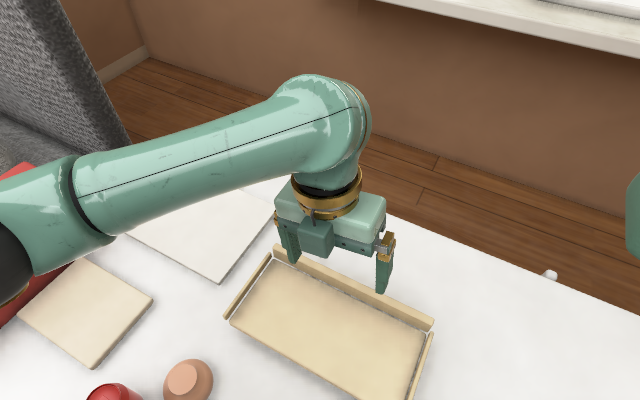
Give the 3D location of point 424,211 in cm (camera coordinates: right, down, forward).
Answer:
(49.0, 5.4, 167.5)

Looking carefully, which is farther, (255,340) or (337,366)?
(255,340)

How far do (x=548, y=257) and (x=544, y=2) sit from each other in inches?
39.03

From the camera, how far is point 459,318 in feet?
2.004

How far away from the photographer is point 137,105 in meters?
2.166

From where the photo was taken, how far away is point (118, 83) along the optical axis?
231.3 centimetres

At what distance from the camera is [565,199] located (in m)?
1.735

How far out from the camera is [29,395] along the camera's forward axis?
1.729 feet

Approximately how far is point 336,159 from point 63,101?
94.5cm

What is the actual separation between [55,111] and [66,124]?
0.042 metres

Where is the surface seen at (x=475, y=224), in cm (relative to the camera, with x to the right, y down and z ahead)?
(71.1, 11.2, 163.1)

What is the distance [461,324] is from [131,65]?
2631mm

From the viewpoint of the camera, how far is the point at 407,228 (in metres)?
0.730

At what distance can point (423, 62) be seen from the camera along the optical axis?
63.43 inches

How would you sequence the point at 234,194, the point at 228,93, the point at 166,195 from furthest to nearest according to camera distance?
the point at 228,93, the point at 234,194, the point at 166,195

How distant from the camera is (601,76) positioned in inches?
52.18

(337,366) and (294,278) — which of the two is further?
(294,278)

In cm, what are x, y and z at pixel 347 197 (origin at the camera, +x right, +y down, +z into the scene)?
(2.5, -0.2, 32.8)

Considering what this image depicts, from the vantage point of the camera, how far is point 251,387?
1.765ft

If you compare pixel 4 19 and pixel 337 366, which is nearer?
pixel 337 366

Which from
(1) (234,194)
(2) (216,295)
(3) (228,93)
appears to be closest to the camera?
(2) (216,295)

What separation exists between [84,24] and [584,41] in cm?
243.1

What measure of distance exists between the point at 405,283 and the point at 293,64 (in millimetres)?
1623
